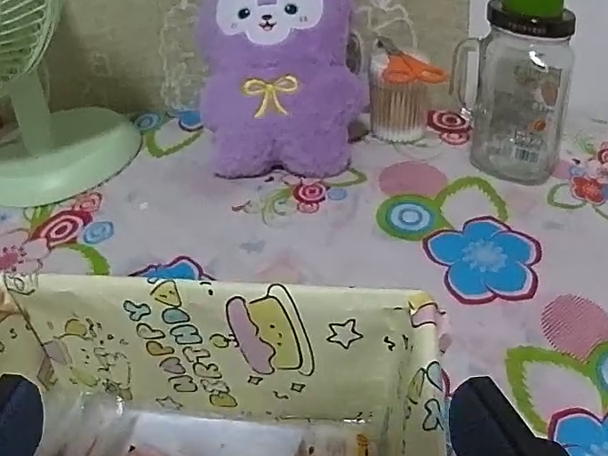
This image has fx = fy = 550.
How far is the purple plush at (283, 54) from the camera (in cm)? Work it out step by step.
True span ≈ 12.0 cm
Edge pixels: (205, 60), (345, 51)
Apparent span = √((345 − 205)² + (60 − 51)²) = 140 px
Distance from the camera = focal length × true span ÷ apparent span = 550 × 12.0 ÷ 140 = 47.1 cm
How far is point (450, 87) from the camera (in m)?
0.48
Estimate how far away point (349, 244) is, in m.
0.38
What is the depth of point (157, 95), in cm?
60.0
